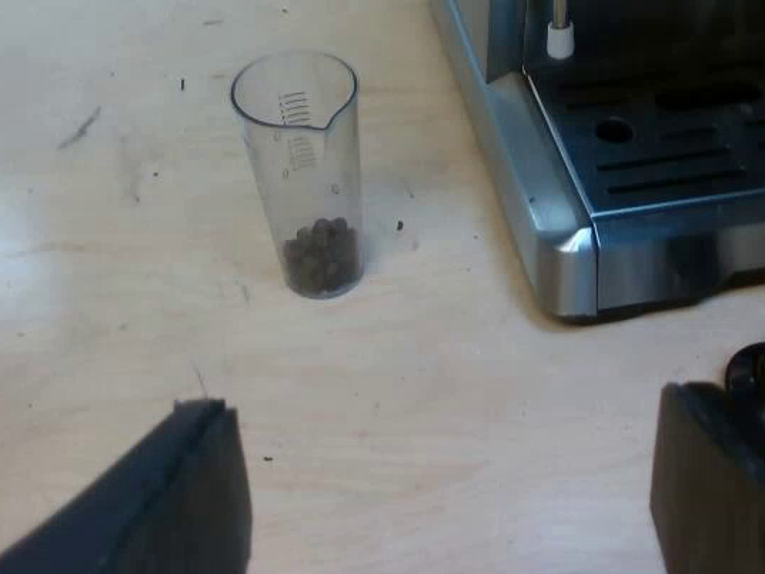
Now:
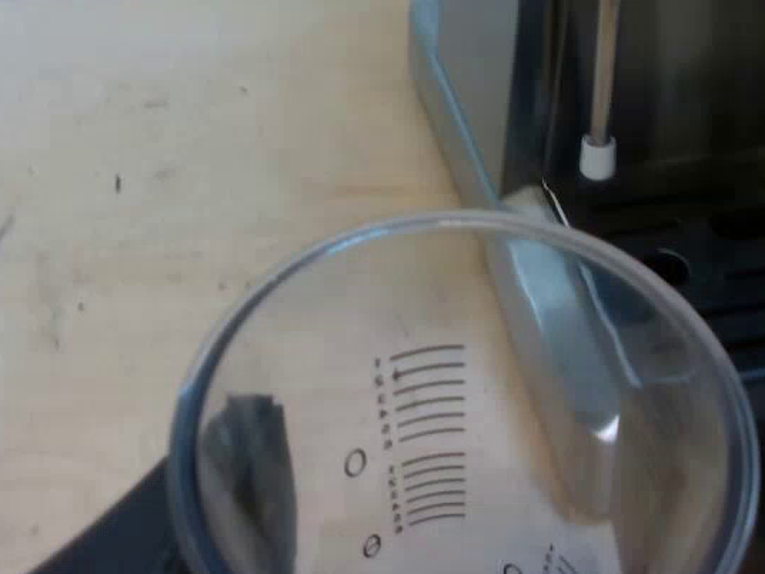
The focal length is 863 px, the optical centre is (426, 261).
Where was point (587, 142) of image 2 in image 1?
[551, 26]
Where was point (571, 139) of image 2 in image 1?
[541, 30]
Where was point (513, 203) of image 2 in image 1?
[498, 86]
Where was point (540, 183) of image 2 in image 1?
[519, 69]
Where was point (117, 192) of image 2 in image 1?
[182, 90]
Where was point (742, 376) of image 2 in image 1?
[665, 205]
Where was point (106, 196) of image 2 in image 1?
[173, 93]
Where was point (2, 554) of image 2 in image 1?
[100, 341]
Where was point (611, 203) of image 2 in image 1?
[576, 84]
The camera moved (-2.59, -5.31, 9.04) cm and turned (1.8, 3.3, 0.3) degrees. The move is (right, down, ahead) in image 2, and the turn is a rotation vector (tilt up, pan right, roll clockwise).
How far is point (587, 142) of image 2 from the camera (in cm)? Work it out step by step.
Match in image 1: (551, 26)
Lens distortion: small
Corrected for the turn = (551, 26) rotated by (-1.8, -3.3, -0.3) degrees = (499, 56)
Disparity in x = 499 - 587 = -88 px
Pixels from centre = 499 - 426 = 73 px
Depth = (focal length × move right - pixels from centre × move ahead) / disparity = (863 × (-2.59) - 73 × 9.04) / (-88) = (-2235.17 - 659.92) / (-88) = -2895.09 / (-88) = 32.9 cm
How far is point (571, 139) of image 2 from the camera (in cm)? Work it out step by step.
Match in image 1: (541, 30)
Lens distortion: small
Corrected for the turn = (541, 30) rotated by (-1.8, -3.3, -0.3) degrees = (489, 60)
Disparity in x = 489 - 571 = -82 px
Pixels from centre = 489 - 426 = 63 px
Depth = (focal length × move right - pixels from centre × move ahead) / disparity = (863 × (-2.59) - 63 × 9.04) / (-82) = (-2235.17 - 569.52) / (-82) = -2804.69 / (-82) = 34.2 cm
